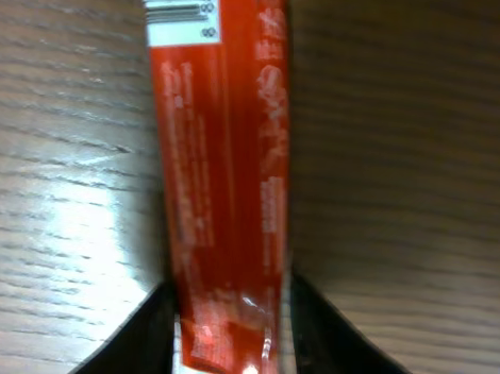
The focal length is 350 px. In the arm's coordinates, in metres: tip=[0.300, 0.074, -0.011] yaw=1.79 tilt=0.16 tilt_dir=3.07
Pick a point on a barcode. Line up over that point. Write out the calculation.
Barcode: pixel (184, 19)
Going straight down, the gripper lands at: (221, 307)
Offset right in the image ≈ -0.008 m
Offset up in the image ≈ 0.071 m
Image right, in the arm's axes = (cos(yaw), sin(yaw)) = (cos(1.79), sin(1.79)) = (-0.217, 0.976)
Image up, in the arm's axes = (-sin(yaw), cos(yaw)) = (-0.976, -0.217)
Move = offset right * image right + offset up * image up = -0.008 * (-0.217, 0.976) + 0.071 * (-0.976, -0.217) = (-0.068, -0.023) m
Target = tip + move = (0.300, 0.074) + (-0.068, -0.023) = (0.232, 0.051) m
Length of the move = sqrt((-0.068)^2 + (-0.023)^2) = 0.072 m
Lined up already (within 0.02 m)? 0.072 >= 0.02, so no
